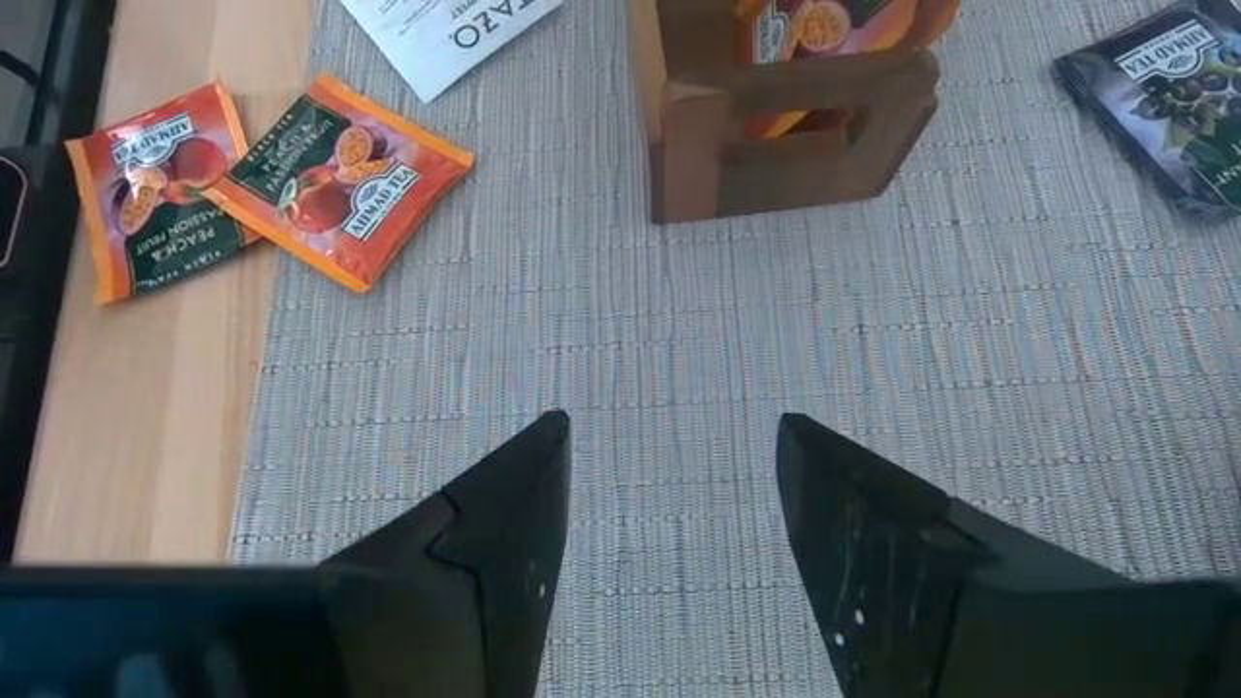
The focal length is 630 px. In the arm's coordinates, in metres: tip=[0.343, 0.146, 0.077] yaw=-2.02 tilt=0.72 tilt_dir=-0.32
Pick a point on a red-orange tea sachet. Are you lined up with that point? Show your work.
Red-orange tea sachet: pixel (338, 183)
Going straight down, the gripper lands at: (684, 506)
Offset right in the image: about -0.119 m
Offset up in the image: about 0.113 m
Image right, in the arm's axes = (cos(yaw), sin(yaw)) = (cos(-2.02), sin(-2.02)) = (-0.434, -0.901)
Image up, in the arm's axes = (-sin(yaw), cos(yaw)) = (0.901, -0.434)
Move = offset right * image right + offset up * image up = -0.119 * (-0.434, -0.901) + 0.113 * (0.901, -0.434) = (0.153, 0.058) m
Goal = tip + move = (0.343, 0.146) + (0.153, 0.058) = (0.496, 0.204) m
Length of the move = sqrt(0.153^2 + 0.058^2) = 0.164 m
Lined up (within 0.02 m)? 0.164 >= 0.02, so no
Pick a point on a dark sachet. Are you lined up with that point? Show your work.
Dark sachet: pixel (1152, 78)
Going straight down, the gripper lands at: (684, 506)
Offset right in the image: about 0.165 m
Offset up in the image: about 0.139 m
Image right, in the arm's axes = (cos(yaw), sin(yaw)) = (cos(-2.02), sin(-2.02)) = (-0.434, -0.901)
Image up, in the arm's axes = (-sin(yaw), cos(yaw)) = (0.901, -0.434)
Move = offset right * image right + offset up * image up = 0.165 * (-0.434, -0.901) + 0.139 * (0.901, -0.434) = (0.054, -0.209) m
Goal = tip + move = (0.343, 0.146) + (0.054, -0.209) = (0.397, -0.063) m
Length of the move = sqrt(0.054^2 + (-0.209)^2) = 0.216 m
Lined up (within 0.02 m)? 0.216 >= 0.02, so no
